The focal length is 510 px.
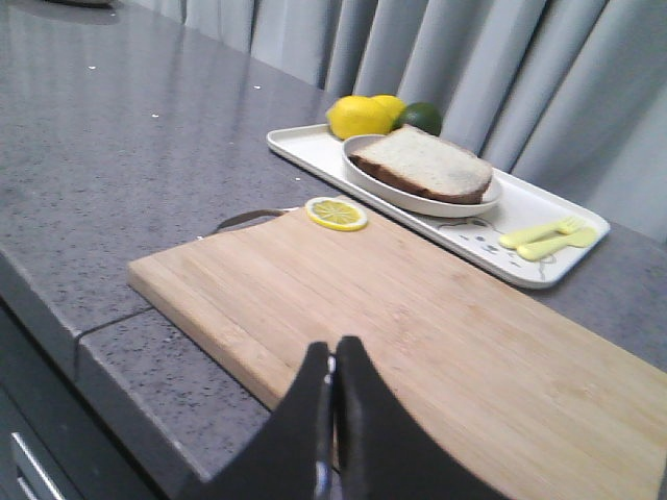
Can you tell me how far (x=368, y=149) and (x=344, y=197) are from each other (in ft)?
0.299

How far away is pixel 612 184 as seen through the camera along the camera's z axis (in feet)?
2.384

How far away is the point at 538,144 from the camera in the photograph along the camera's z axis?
28.87 inches

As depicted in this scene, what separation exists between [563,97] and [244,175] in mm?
447

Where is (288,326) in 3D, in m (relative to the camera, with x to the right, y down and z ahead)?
(-0.026, 0.056, 0.323)

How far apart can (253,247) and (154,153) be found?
21.9cm

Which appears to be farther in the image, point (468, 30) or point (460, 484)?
point (468, 30)

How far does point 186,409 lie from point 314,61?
32.01 inches

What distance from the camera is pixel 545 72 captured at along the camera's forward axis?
0.699m

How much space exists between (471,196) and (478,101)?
28.9cm

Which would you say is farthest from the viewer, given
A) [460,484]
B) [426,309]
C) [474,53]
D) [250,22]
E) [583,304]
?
[250,22]

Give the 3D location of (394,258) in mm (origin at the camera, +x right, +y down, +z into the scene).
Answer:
(54, 17, 429)

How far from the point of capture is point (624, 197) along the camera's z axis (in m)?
0.711

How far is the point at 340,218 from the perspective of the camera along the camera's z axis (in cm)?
46.4

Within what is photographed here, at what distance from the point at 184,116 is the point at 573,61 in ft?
1.694

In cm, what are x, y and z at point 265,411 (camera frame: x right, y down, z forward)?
(-3.6, 9.6, 28.4)

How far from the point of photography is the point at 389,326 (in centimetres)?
34.7

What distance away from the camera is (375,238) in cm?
45.5

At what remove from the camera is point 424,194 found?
530 mm

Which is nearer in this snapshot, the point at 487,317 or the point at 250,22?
the point at 487,317

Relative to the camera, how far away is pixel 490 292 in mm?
417

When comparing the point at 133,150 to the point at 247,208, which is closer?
the point at 247,208

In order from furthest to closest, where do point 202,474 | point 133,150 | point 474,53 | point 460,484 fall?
point 474,53
point 133,150
point 202,474
point 460,484
